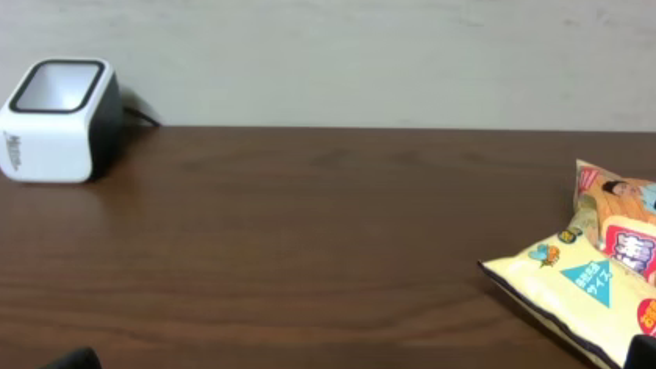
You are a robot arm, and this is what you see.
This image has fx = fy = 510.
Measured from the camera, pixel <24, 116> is 470 mm away.
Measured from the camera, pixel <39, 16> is 553 mm away.
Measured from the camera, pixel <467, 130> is 634 mm away.
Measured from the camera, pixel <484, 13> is 567 mm away.
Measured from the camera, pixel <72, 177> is 496 mm away.
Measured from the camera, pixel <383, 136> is 610 mm away.
